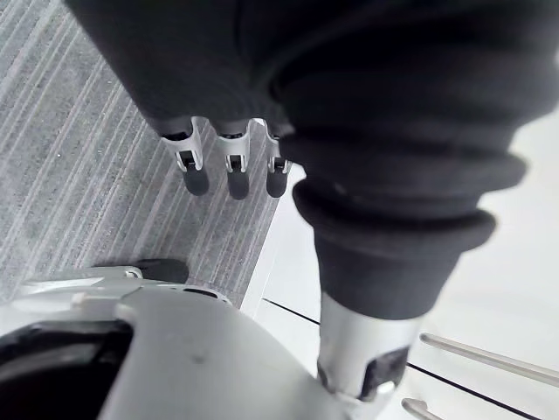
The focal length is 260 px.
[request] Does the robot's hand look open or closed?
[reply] The hand looks open, with its fingers extended.
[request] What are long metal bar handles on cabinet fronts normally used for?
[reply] They are gripped to pull open a drawer or door.
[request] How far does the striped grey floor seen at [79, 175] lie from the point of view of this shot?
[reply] About 48cm.
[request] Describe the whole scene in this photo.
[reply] A robotic hand with black and silver parts fills much of the close-up view. Behind it are a grey floor with lighter streaks and a white surface with metal bars and thin dark lines. Part of a smooth silver-white object is at the lower left.
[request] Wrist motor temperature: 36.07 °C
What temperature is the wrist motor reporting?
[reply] 36.07 °C
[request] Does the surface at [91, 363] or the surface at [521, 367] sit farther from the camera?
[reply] The surface at [521, 367].
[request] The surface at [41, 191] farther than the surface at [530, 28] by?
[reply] About 42cm.
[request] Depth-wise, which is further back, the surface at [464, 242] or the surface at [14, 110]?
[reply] The surface at [14, 110].
